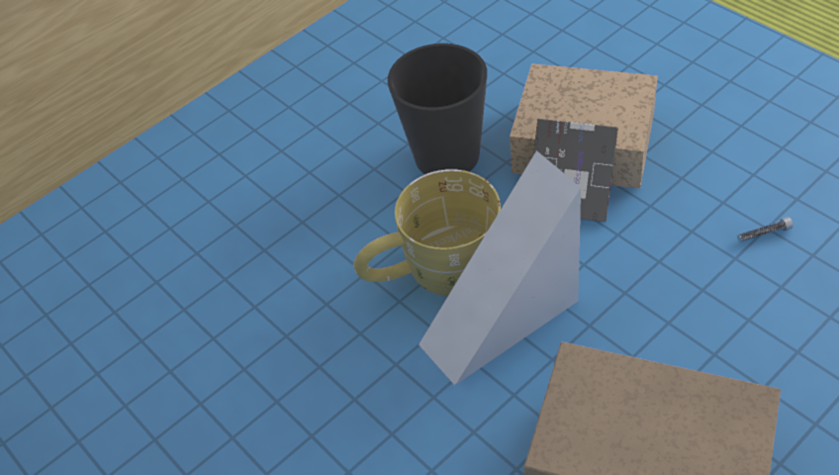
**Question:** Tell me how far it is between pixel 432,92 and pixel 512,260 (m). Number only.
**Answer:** 0.204

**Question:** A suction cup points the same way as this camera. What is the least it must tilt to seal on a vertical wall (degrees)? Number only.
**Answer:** 50

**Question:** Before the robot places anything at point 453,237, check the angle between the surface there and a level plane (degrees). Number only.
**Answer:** 0

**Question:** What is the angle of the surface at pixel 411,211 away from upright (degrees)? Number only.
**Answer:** 3

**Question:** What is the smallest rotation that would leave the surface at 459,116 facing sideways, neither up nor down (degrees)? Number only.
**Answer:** 8

